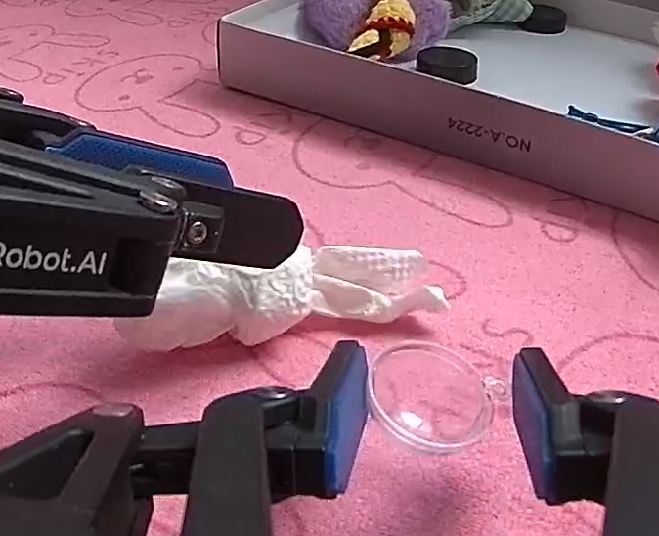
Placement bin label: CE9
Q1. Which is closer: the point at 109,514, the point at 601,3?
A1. point at 109,514

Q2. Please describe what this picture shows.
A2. The picture shows black and blue robotic gripper parts over a pink patterned cloth, with a clear round object between two jaws, a knotted white item behind it, and a shallow open box holding assorted items in the background.

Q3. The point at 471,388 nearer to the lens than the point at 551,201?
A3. Yes

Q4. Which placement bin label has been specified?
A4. The specified placement bin label is CE9.

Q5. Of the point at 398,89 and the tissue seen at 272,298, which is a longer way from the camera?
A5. point at 398,89

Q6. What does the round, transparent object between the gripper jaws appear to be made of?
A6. It appears to be made of clear plastic.

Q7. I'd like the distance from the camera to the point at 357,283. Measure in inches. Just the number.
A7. 8.9

